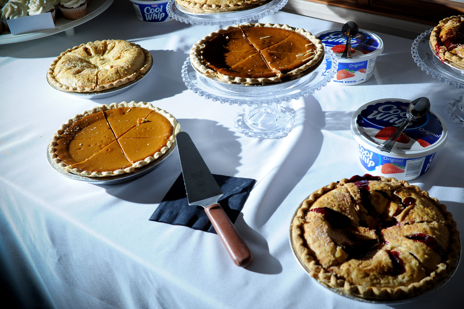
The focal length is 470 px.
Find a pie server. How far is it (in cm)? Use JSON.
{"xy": [209, 198], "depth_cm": 71.8}
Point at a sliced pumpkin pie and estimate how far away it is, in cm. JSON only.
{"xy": [257, 54], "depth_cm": 88.2}
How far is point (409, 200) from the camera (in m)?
0.657
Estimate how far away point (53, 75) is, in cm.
103.5
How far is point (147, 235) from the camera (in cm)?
72.5
